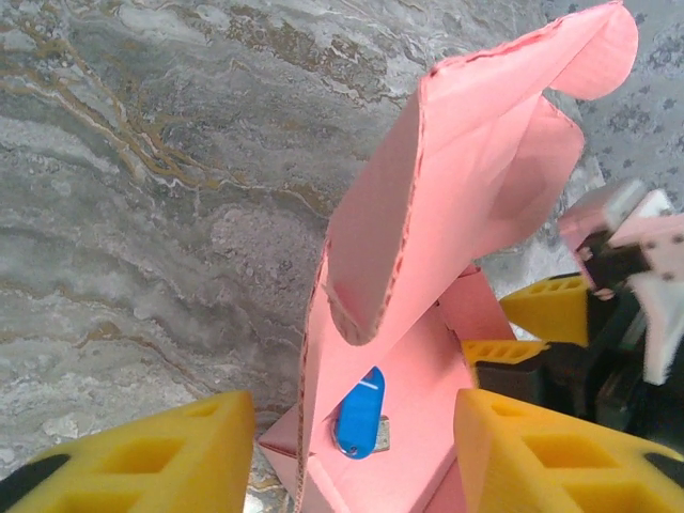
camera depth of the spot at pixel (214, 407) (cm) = 8.1
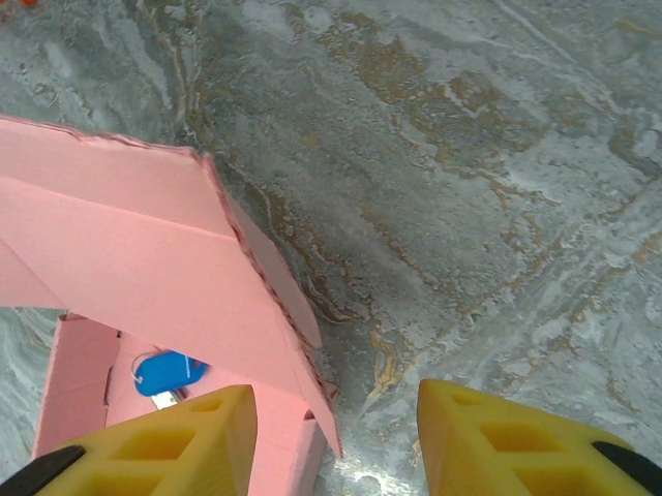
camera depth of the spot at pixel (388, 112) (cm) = 20.4
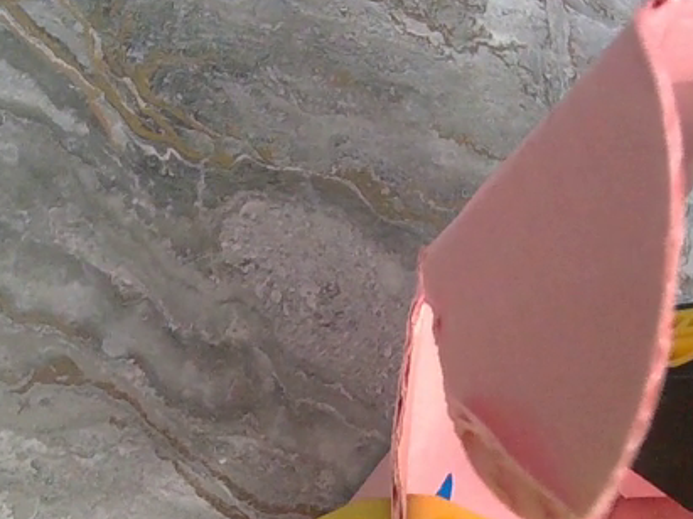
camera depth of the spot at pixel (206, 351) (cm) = 18.8
